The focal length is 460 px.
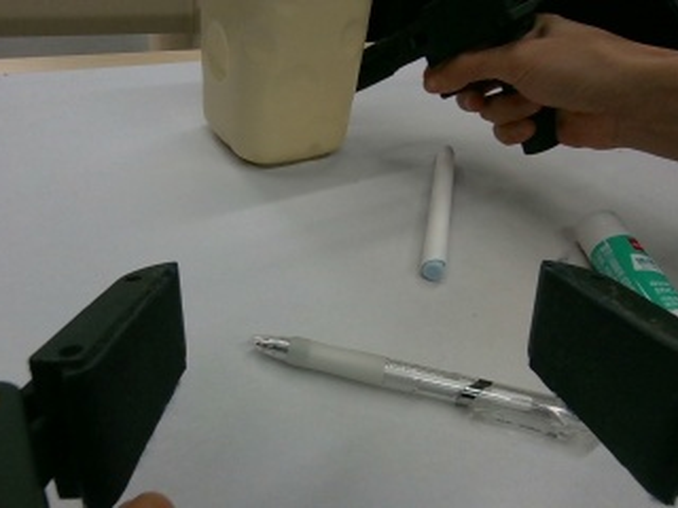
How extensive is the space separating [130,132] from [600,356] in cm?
31.5

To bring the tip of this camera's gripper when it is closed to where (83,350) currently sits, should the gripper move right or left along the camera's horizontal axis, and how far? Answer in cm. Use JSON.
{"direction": "left", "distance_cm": 4.2}

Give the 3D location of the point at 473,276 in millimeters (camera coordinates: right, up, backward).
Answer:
(72, -12, -250)

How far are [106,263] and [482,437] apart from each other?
0.585 ft

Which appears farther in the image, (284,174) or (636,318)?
(284,174)

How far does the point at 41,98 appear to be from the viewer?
328 mm

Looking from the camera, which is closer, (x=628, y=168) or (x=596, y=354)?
(x=596, y=354)

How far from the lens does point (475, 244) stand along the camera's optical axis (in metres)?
0.274

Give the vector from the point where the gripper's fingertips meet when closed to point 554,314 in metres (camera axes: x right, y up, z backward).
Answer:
(0.037, -0.004, 0.023)

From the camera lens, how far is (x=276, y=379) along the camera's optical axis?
17.8 cm

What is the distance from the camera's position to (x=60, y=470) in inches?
2.57

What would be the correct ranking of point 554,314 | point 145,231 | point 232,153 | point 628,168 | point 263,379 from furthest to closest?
point 628,168, point 232,153, point 145,231, point 263,379, point 554,314

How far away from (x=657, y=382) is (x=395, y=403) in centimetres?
11.9

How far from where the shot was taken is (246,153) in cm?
28.7

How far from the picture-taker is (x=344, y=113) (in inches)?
11.84

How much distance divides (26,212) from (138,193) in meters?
0.056

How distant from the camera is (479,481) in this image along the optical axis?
0.528ft

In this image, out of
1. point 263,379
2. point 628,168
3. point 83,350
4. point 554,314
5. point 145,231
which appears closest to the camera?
point 83,350

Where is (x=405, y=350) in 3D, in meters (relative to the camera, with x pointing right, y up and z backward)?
(0.029, -0.042, -0.201)

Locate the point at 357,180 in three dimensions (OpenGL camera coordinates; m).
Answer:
(0.012, 0.049, -0.309)

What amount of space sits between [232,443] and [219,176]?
6.94 inches

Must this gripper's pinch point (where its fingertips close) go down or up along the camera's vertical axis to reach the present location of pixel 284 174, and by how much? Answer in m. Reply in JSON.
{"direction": "up", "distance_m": 0.059}

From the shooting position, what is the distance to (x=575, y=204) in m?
0.334

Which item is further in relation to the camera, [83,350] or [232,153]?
[232,153]

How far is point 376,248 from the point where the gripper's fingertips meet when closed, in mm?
142

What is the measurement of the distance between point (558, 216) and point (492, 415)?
18.4cm

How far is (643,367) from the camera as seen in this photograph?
73 mm
